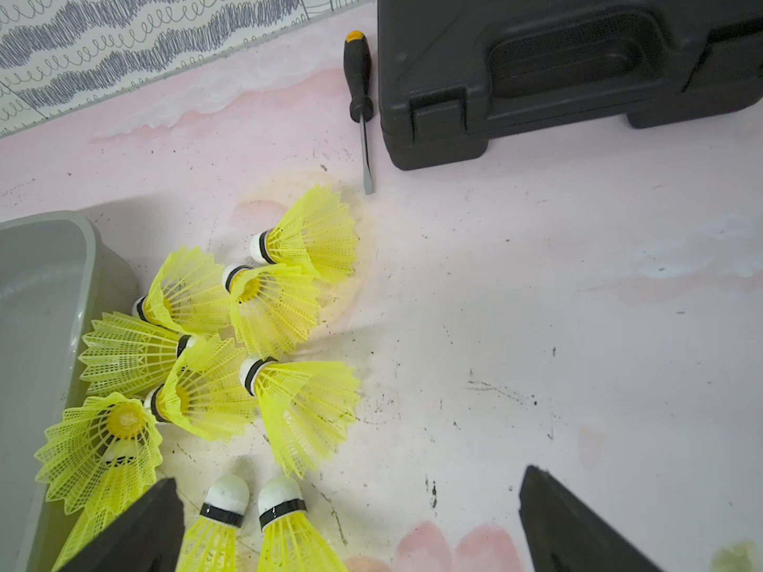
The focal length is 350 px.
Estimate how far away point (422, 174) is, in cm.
27.5
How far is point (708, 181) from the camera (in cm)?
21.5
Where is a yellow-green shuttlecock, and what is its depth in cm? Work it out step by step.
Pixel: (313, 238)
Endpoints: (285, 214), (341, 280)
Size in pixels = sqrt((341 - 285)**2 + (280 - 214)**2) = 87 px
Physical size ~ 5.8 cm
Depth = focal length * physical size / size in pixels = 350 * 5.8 / 87 = 23.3 cm
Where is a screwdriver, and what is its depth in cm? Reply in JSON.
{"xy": [355, 50], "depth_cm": 31.2}
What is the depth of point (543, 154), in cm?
25.2
